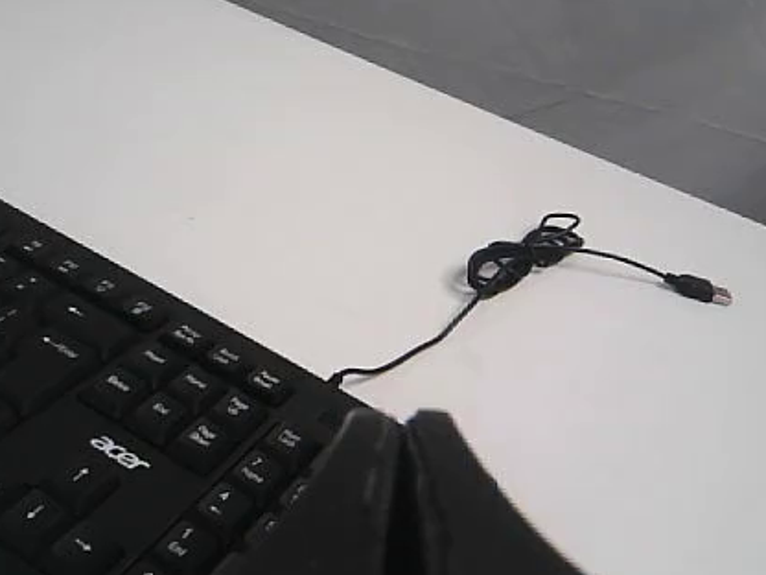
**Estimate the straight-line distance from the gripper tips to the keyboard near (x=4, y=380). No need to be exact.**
around 9 inches

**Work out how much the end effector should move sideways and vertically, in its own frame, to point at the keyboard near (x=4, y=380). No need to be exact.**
5 inches to the left, 3 inches down

